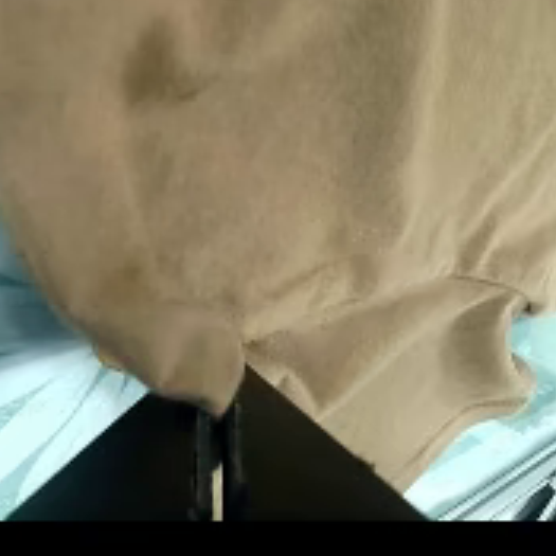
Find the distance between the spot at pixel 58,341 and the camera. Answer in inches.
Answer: roughly 6.1in
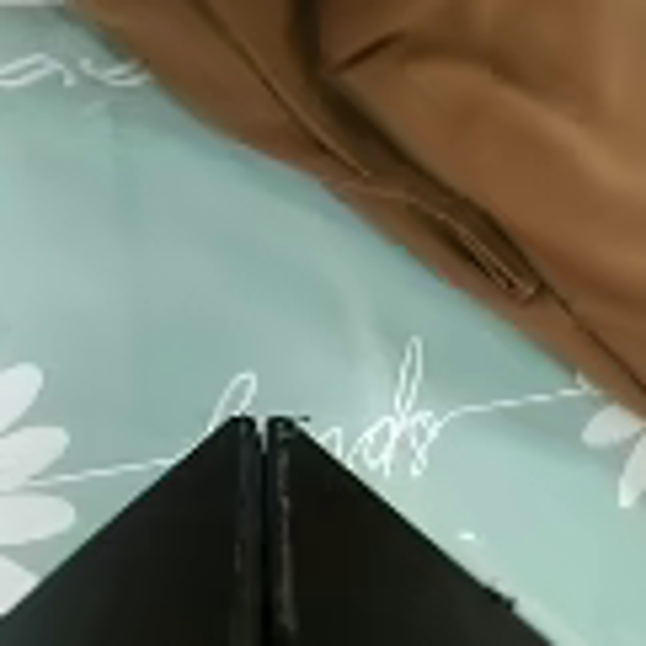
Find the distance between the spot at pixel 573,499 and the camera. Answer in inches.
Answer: roughly 18.2in
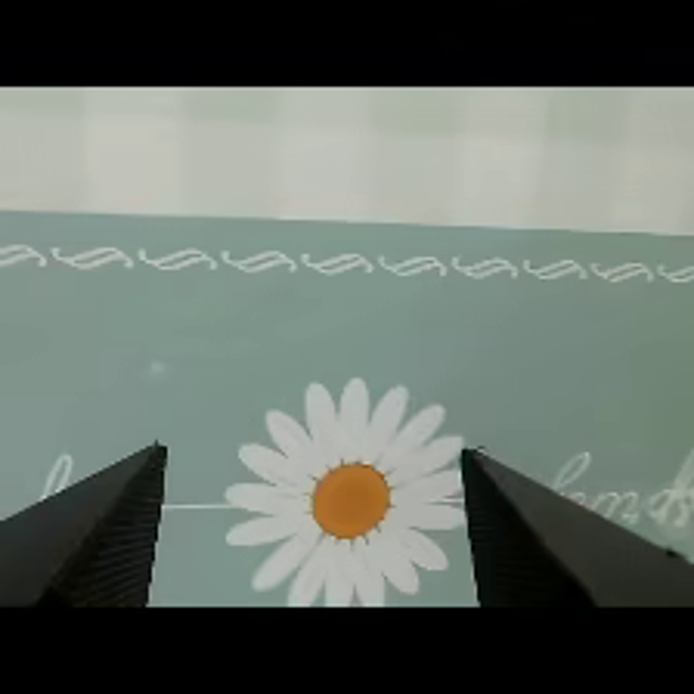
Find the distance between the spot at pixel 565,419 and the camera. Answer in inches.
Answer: roughly 14.4in
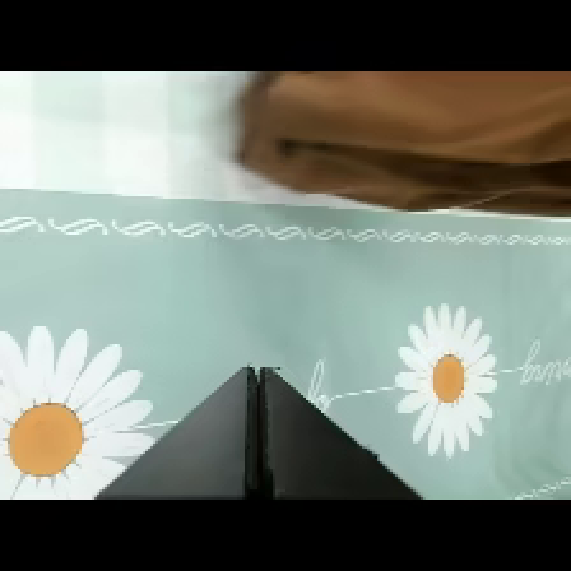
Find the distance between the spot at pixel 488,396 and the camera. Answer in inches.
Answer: roughly 20.4in
